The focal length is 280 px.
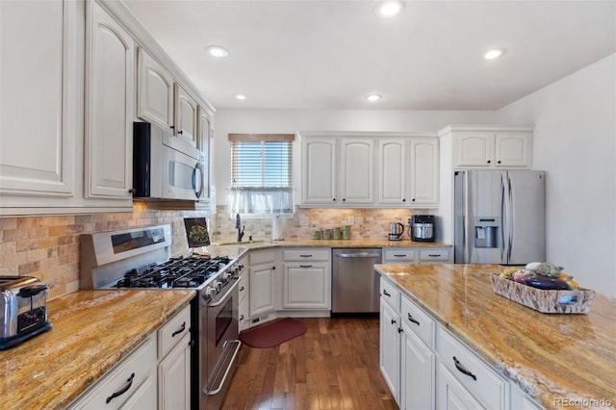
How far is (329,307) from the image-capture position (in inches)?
132

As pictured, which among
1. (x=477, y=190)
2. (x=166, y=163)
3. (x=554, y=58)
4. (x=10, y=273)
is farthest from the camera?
(x=477, y=190)

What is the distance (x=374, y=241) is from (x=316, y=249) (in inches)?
35.4

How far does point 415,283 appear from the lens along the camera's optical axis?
1.65m

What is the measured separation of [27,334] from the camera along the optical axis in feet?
3.06

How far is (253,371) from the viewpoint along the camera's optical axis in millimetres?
2293

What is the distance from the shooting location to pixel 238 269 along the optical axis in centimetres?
240

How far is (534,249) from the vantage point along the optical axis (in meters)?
3.11

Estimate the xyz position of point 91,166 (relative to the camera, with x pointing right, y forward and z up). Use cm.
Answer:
(-89, 115, 16)

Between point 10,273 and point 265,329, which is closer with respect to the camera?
point 10,273

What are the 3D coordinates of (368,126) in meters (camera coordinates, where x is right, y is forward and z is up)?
(0.85, 3.91, 1.10)

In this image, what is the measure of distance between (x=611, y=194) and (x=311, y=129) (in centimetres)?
311

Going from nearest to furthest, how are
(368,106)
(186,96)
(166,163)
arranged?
(166,163) < (186,96) < (368,106)

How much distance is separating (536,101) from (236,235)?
4.02 m

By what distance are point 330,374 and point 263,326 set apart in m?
1.10

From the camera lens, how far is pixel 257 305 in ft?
10.1

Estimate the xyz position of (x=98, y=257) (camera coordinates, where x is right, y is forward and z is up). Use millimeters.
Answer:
(-1147, 1525, -287)

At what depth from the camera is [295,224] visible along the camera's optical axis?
12.7 feet

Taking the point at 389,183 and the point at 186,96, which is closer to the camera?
the point at 186,96

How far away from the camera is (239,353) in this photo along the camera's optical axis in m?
2.54

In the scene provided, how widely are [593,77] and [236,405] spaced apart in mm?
4111

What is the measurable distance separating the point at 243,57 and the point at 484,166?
2.97 m

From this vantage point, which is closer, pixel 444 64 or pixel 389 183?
pixel 444 64
